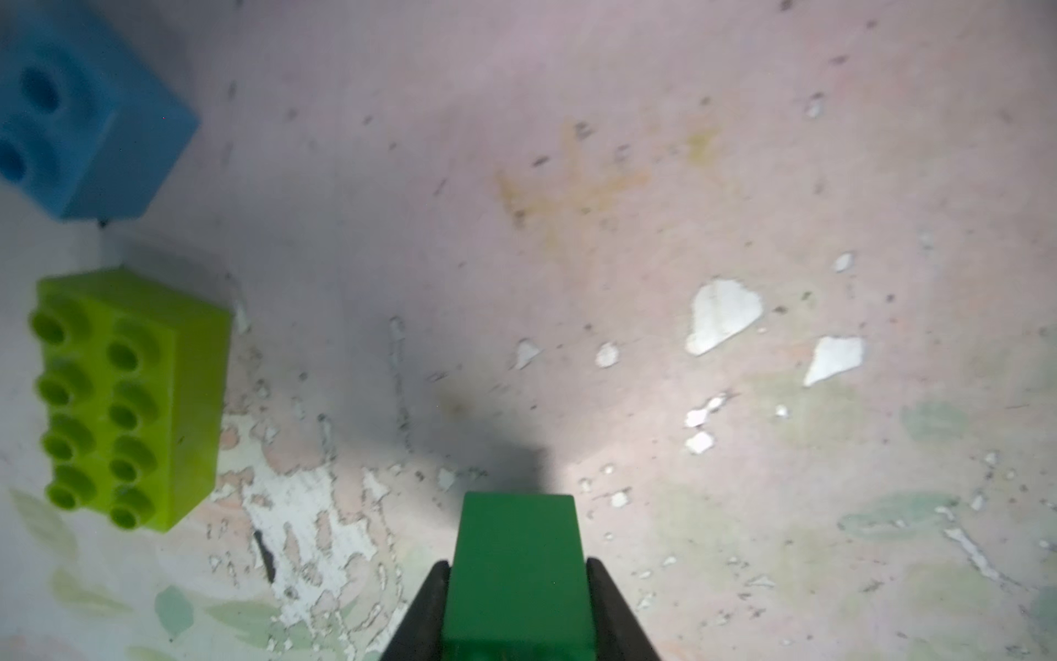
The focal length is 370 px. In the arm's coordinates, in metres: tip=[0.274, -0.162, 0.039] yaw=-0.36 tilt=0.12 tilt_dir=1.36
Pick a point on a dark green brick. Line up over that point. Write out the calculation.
Dark green brick: pixel (518, 532)
Spot straight below the gripper: (519, 489)
Error right in the picture ~ 0.001 m
Error up in the picture ~ 0.010 m (measured parallel to the ground, though from here the point appears below the landing spot)
Picture right, in the arm's axes = (cos(yaw), sin(yaw)) = (cos(-0.36), sin(-0.36)) = (0.936, -0.352)
Picture up, in the arm's axes = (-sin(yaw), cos(yaw)) = (0.352, 0.936)
Move = error right * picture right + error up * picture up = 0.001 * (0.936, -0.352) + 0.010 * (0.352, 0.936) = (0.004, 0.009) m
Goal = tip + move = (0.274, -0.162) + (0.004, 0.009) = (0.278, -0.153) m
Length of the move = sqrt(0.004**2 + 0.009**2) = 0.010 m
Lined up before the move (within 0.02 m)? 0.010 < 0.02, so yes
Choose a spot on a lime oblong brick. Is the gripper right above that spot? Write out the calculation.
Lime oblong brick: pixel (131, 401)
Spot straight below the gripper: (519, 489)
Error right in the picture ~ -0.095 m
Error up in the picture ~ 0.039 m
Picture right, in the arm's axes = (cos(yaw), sin(yaw)) = (cos(-0.36), sin(-0.36)) = (0.936, -0.352)
Picture up, in the arm's axes = (-sin(yaw), cos(yaw)) = (0.352, 0.936)
Move = error right * picture right + error up * picture up = -0.095 * (0.936, -0.352) + 0.039 * (0.352, 0.936) = (-0.075, 0.070) m
Goal = tip + move = (0.274, -0.162) + (-0.075, 0.070) = (0.199, -0.092) m
Length of the move = sqrt((-0.075)**2 + 0.070**2) = 0.103 m
Lined up (within 0.02 m)? 0.103 >= 0.02, so no
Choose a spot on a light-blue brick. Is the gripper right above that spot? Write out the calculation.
Light-blue brick: pixel (86, 114)
Spot straight below the gripper: (519, 489)
Error right in the picture ~ -0.083 m
Error up in the picture ~ 0.096 m
Picture right, in the arm's axes = (cos(yaw), sin(yaw)) = (cos(-0.36), sin(-0.36)) = (0.936, -0.352)
Picture up, in the arm's axes = (-sin(yaw), cos(yaw)) = (0.352, 0.936)
Move = error right * picture right + error up * picture up = -0.083 * (0.936, -0.352) + 0.096 * (0.352, 0.936) = (-0.044, 0.119) m
Goal = tip + move = (0.274, -0.162) + (-0.044, 0.119) = (0.230, -0.043) m
Length of the move = sqrt((-0.044)**2 + 0.119**2) = 0.127 m
Lined up (within 0.02 m)? 0.127 >= 0.02, so no
